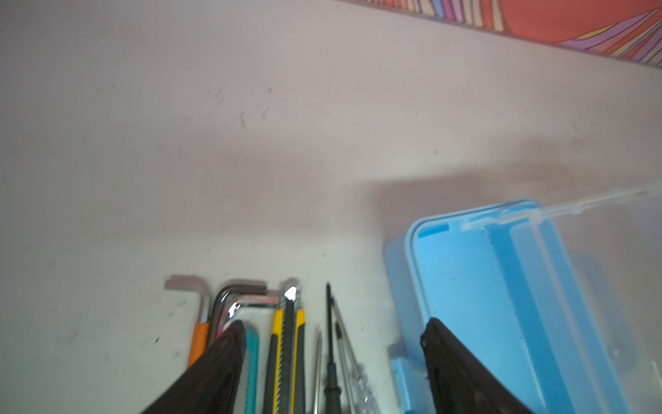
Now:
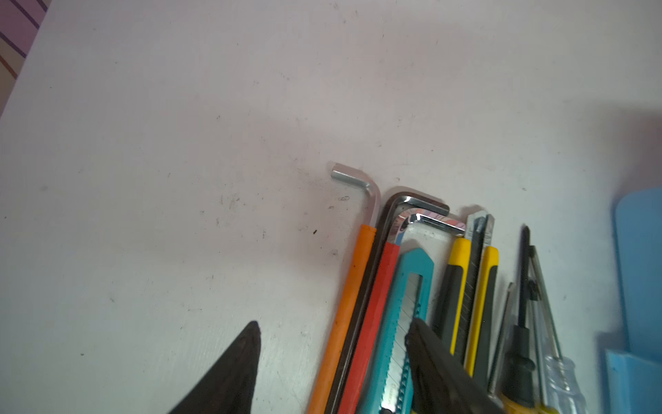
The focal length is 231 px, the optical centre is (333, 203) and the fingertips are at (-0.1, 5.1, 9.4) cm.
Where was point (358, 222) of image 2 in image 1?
[194, 321]
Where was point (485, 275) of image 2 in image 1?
[295, 334]
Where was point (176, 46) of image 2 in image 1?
out of view
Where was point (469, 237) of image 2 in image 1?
[282, 307]
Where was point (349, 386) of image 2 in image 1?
out of view
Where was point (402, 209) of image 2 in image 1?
[230, 299]
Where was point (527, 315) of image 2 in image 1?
[335, 352]
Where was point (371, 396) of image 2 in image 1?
out of view
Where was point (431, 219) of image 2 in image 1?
[252, 301]
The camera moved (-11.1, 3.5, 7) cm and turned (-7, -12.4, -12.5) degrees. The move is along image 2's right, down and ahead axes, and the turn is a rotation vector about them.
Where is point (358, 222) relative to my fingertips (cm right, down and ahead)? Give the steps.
Match in image 1: (194, 321)
Lens distortion: small
Corrected for the turn = (194, 321) rotated by (7, 12.4, 12.5) degrees = (243, 255)
Shift in x = 243 - 358 = -115 px
Pixels from centre = 243 - 333 = -90 px
Depth = (focal length * move right - pixels from centre * move ahead) / shift = (231 * (-11.1) - (-90) * 7) / (-115) = (-2564.1 - (-630)) / (-115) = -1934.1 / (-115) = 16.8 cm
Right of the camera = (x - centre x) * depth / focal length = (358 - 333) * 16.8 / 231 = 1.8 cm
Down from the camera = (y - centre y) * depth / focal length = (222 - 203) * 16.8 / 231 = 1.4 cm
From the fingertips = (right, down, depth) - fingertips = (1.8, 1.4, 16.8) - (-0.1, 5.1, 9.4) = (1.9, -3.7, 7.4) cm
Would the fingertips close on that exact spot? no
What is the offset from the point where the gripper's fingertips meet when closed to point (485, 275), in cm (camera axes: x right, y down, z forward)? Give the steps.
Match in image 1: (295, 334)
Lens distortion: small
Corrected for the turn = (295, 334) rotated by (7, 12.4, 12.5) degrees = (323, 292)
Shift in x = 323 - 485 = -162 px
Pixels from centre = 323 - 333 = -10 px
Depth = (focal length * move right - pixels from centre * move ahead) / shift = (231 * (-11.1) - (-10) * 7) / (-162) = (-2564.1 - (-70)) / (-162) = -2494.1 / (-162) = 15.4 cm
Right of the camera ~ 10.2 cm
Down from the camera ~ 4.5 cm
From the fingertips = (right, down, depth) - fingertips = (10.2, 4.5, 15.4) - (-0.1, 5.1, 9.4) = (10.3, -0.6, 6.0) cm
Would the fingertips close on that exact spot? no
